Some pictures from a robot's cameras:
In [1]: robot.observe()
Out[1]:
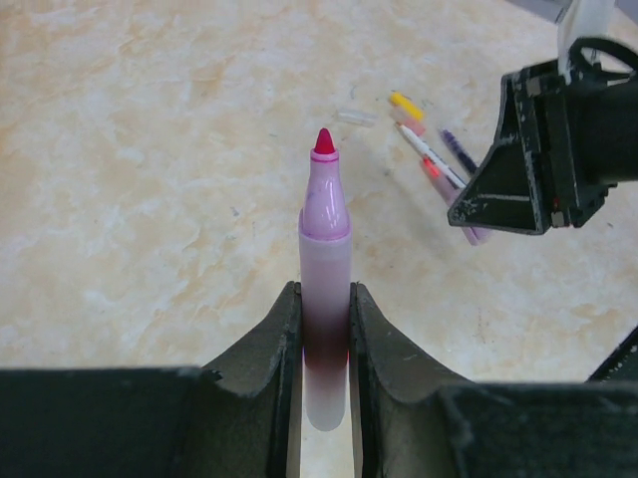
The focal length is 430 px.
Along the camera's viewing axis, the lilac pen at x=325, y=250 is 4.3 inches out.
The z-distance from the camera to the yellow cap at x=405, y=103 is 17.9 inches.
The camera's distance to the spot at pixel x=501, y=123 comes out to 10.1 inches.
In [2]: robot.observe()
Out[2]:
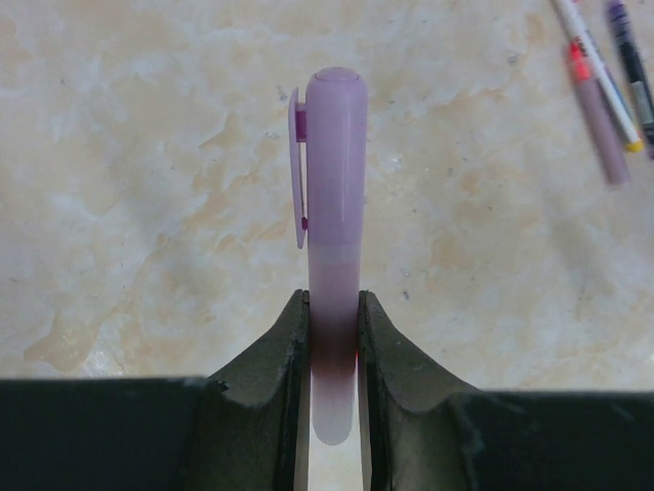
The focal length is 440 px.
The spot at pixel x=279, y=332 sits 4.1 inches from the camera.
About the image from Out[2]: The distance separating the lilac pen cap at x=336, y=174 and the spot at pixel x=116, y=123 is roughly 7.6 inches.
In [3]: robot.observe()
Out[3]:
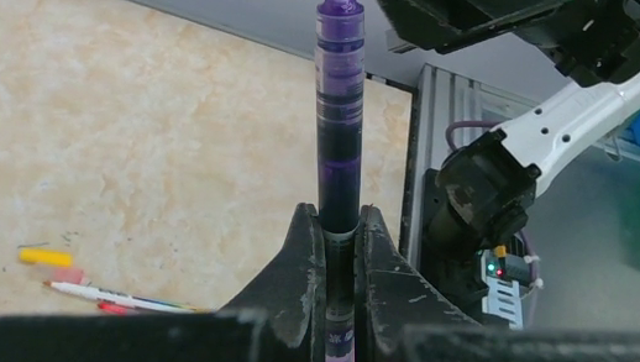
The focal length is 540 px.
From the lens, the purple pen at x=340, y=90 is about 4.1 inches away.
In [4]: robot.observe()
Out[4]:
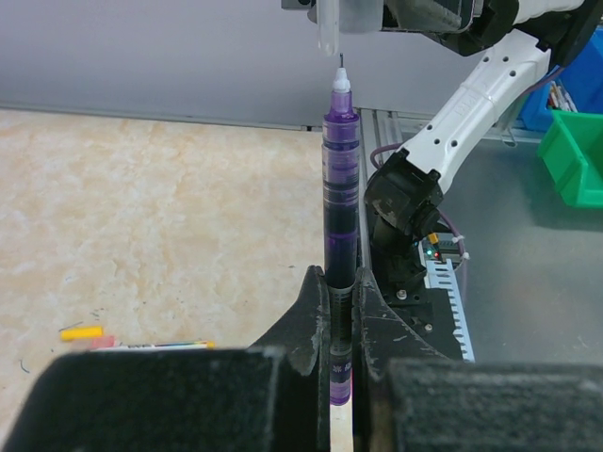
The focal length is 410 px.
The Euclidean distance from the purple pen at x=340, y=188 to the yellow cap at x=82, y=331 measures 18.2 inches.
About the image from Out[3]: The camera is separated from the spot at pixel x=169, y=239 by 20.3 inches.
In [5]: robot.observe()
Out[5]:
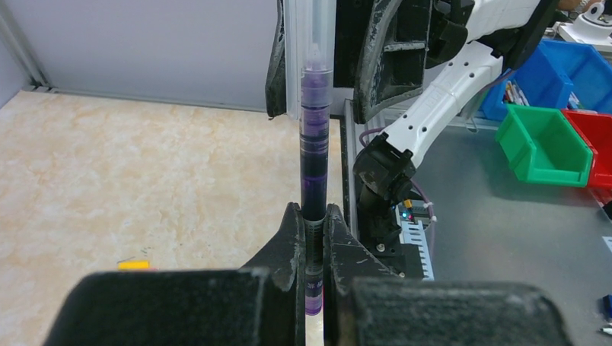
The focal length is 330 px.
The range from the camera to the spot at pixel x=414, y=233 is 22.0 inches.
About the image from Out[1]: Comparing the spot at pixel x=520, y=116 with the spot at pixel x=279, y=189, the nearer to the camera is the spot at pixel x=520, y=116.
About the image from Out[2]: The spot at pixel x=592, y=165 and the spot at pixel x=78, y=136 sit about 12.8 inches from each other.
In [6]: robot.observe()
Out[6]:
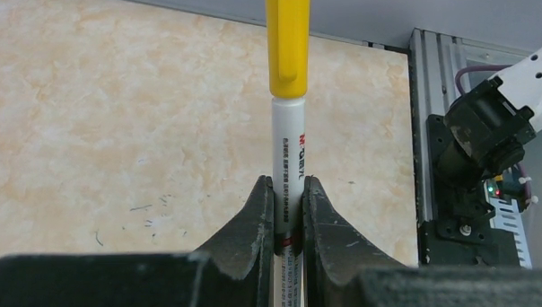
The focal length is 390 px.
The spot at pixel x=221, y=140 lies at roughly 20.8 inches from the camera.
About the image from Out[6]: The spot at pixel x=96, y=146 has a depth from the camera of 20.0 inches.
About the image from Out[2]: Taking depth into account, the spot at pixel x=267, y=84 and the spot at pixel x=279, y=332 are 7.7 inches apart.
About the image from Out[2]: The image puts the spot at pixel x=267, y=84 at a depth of 10.2 inches.
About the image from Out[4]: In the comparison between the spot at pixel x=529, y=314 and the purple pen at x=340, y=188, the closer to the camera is the purple pen at x=340, y=188.
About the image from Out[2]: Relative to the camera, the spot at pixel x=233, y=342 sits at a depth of 10.4 inches.
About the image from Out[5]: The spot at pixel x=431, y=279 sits 19.8 inches from the camera.
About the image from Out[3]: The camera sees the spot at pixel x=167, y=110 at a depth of 24.0 inches.
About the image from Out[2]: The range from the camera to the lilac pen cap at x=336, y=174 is 4.1 inches.
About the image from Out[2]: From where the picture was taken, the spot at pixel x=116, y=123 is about 9.7 inches away.
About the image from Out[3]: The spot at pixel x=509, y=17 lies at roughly 7.1 inches from the camera.
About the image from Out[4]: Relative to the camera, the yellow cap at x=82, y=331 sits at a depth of 18.6 inches.
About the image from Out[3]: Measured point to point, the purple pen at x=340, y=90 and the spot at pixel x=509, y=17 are 4.2 inches apart.
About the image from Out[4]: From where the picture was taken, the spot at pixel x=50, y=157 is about 25.5 inches away.
